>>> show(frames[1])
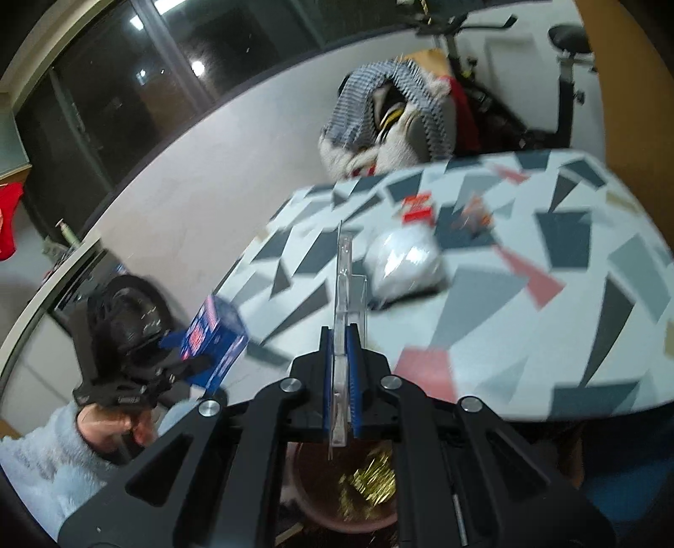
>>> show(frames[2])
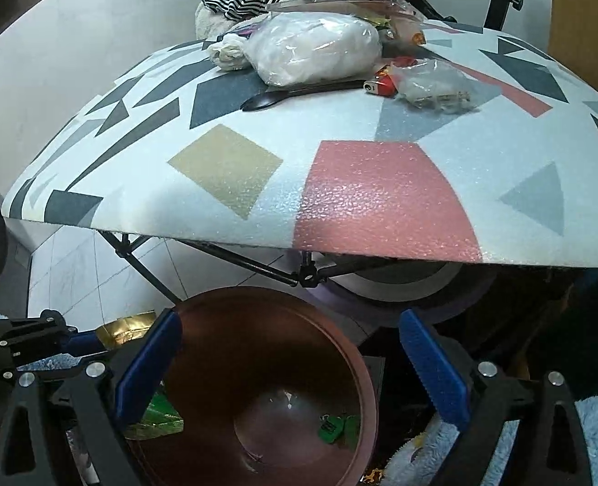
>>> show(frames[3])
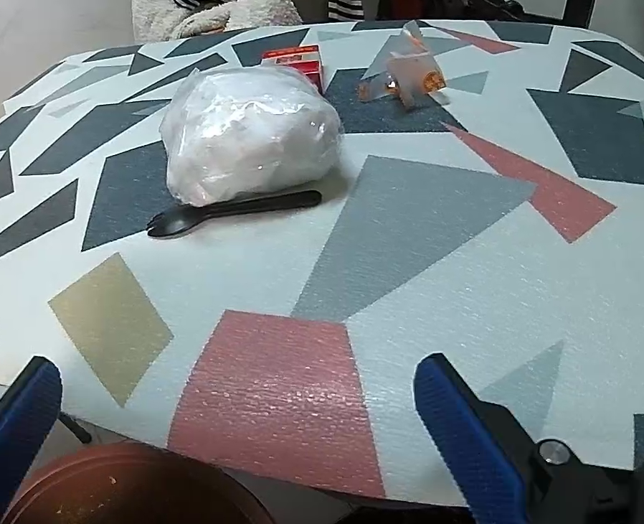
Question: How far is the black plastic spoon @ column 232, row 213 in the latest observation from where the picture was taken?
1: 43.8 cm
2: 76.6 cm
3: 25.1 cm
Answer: 3

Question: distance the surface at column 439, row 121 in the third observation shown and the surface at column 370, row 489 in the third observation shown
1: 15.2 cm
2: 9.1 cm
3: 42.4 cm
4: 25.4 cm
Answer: 4

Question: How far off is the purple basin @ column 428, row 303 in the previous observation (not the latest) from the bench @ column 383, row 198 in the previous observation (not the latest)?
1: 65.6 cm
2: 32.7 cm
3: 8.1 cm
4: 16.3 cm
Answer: 2

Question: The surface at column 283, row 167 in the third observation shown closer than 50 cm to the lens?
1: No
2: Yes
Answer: 2

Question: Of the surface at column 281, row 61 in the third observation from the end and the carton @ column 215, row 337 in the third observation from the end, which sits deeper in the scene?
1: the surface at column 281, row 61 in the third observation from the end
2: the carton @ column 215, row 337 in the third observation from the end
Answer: 1

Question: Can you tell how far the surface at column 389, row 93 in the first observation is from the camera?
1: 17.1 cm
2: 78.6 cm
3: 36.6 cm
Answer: 2

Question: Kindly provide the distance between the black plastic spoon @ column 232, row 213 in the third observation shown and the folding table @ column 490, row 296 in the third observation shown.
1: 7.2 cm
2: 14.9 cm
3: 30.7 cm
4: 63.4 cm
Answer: 2

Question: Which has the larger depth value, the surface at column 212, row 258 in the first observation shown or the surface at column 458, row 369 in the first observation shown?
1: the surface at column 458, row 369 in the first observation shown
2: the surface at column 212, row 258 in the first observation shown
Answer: 2

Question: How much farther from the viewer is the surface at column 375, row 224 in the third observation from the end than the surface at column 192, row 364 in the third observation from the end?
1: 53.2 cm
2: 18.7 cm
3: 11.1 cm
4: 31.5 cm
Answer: 4

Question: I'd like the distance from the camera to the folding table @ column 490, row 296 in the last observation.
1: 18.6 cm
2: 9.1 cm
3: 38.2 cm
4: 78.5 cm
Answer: 1

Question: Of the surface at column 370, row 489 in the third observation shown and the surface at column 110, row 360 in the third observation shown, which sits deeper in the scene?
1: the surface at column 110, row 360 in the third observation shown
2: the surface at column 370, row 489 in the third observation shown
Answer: 1

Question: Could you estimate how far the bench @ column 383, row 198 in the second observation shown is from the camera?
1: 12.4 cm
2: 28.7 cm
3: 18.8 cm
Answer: 1

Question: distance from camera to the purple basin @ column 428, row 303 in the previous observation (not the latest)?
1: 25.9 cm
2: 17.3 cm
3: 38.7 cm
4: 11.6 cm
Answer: 3

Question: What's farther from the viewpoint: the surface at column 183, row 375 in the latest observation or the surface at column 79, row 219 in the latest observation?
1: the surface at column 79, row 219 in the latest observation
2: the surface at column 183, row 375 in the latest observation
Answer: 1

